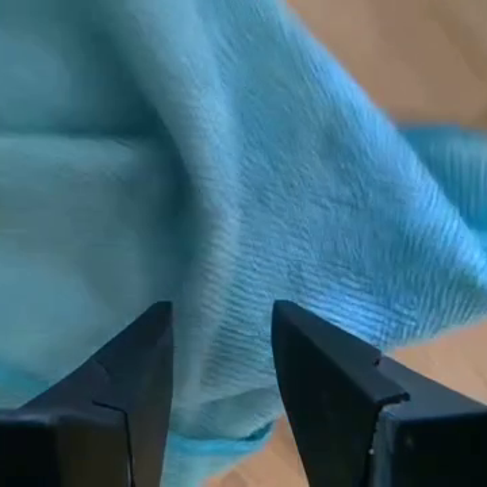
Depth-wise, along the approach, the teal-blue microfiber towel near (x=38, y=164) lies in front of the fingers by 2 centimetres.
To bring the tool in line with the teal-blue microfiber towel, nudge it left.
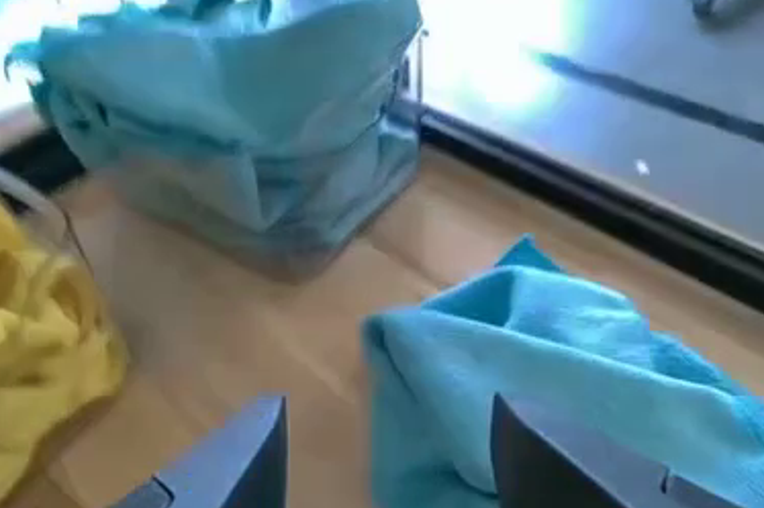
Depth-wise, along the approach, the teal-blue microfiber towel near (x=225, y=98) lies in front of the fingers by 28 centimetres.
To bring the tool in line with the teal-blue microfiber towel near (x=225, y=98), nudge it left.
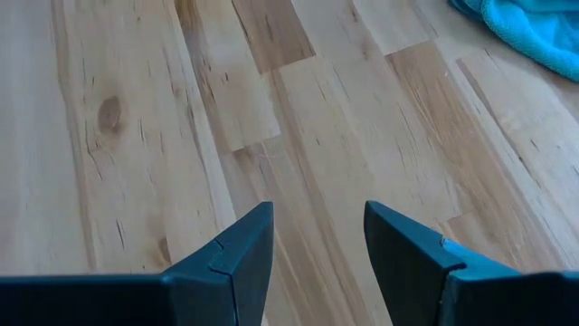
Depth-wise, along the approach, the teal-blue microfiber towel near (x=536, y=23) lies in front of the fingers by 13 centimetres.
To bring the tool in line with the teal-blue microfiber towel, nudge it right.
